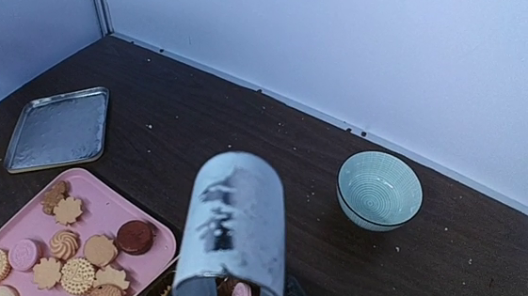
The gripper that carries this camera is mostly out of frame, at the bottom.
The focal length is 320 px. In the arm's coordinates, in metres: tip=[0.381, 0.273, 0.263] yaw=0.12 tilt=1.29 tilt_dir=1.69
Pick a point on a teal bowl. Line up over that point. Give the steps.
Teal bowl: at (380, 196)
Going straight down, the gripper lands at: (236, 290)
Error right in the picture: about 0.187 m
Error up in the picture: about 0.190 m
Picture right, in the arm's axes = (cos(yaw), sin(yaw)) = (cos(0.12), sin(0.12)) = (0.993, 0.120)
Picture up, in the arm's axes = (-sin(yaw), cos(yaw)) = (-0.120, 0.993)
Move = error right * picture right + error up * picture up = 0.187 * (0.993, 0.120) + 0.190 * (-0.120, 0.993) = (0.163, 0.211) m
Goal = tip + move = (0.381, 0.273) + (0.163, 0.211) = (0.544, 0.484) m
Distance to move = sqrt(0.163^2 + 0.211^2) = 0.267 m
Lined up to begin with (within 0.02 m)? 0.267 >= 0.02, so no
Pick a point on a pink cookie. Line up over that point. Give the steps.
Pink cookie: at (24, 253)
Going straight down, the gripper lands at: (236, 290)
Error right in the picture: about -0.265 m
Error up in the picture: about 0.099 m
Picture right, in the arm's axes = (cos(yaw), sin(yaw)) = (cos(0.12), sin(0.12)) = (0.993, 0.120)
Picture up, in the arm's axes = (-sin(yaw), cos(yaw)) = (-0.120, 0.993)
Move = error right * picture right + error up * picture up = -0.265 * (0.993, 0.120) + 0.099 * (-0.120, 0.993) = (-0.275, 0.067) m
Goal = tip + move = (0.381, 0.273) + (-0.275, 0.067) = (0.106, 0.340) m
Distance to move = sqrt((-0.275)^2 + 0.067^2) = 0.283 m
Lined up to begin with (within 0.02 m)? 0.283 >= 0.02, so no
